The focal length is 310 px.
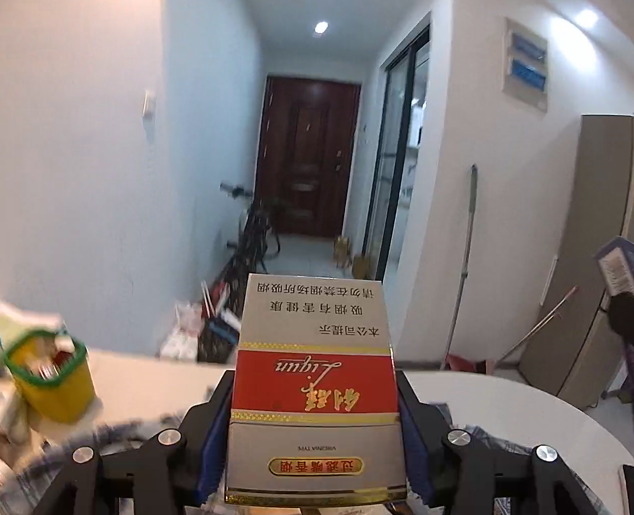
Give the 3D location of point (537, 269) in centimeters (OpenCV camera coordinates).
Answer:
(133.0, 3.0, 153.7)

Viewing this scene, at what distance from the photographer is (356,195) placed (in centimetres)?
374.4

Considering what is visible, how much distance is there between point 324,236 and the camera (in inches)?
168.76

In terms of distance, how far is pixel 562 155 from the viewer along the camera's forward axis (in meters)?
1.333

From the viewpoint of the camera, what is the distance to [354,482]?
0.072 m

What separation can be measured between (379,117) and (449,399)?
10.053 feet

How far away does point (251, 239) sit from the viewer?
236.9 centimetres

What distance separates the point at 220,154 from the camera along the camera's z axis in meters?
2.207

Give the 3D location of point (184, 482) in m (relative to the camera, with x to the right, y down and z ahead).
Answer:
(-0.032, 0.052, 0.054)

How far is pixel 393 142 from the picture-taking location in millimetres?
2548

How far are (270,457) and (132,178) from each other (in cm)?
122.7

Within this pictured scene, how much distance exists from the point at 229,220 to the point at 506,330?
242.6 centimetres

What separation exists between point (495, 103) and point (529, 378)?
1663 millimetres

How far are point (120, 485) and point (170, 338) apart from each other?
1.592m

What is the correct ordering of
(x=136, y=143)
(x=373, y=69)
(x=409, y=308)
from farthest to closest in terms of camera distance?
(x=373, y=69) → (x=409, y=308) → (x=136, y=143)

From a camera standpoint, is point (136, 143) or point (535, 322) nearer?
point (136, 143)

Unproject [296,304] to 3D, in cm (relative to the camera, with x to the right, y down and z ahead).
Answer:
(-0.8, 1.7, 11.3)

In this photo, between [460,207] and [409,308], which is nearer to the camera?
[460,207]

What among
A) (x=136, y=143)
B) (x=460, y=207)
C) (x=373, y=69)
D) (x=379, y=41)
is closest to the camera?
(x=136, y=143)

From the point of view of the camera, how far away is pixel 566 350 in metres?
1.299

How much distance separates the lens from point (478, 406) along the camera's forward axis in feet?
1.432

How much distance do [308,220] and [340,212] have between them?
1.427ft

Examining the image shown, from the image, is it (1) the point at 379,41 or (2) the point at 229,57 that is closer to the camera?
(2) the point at 229,57
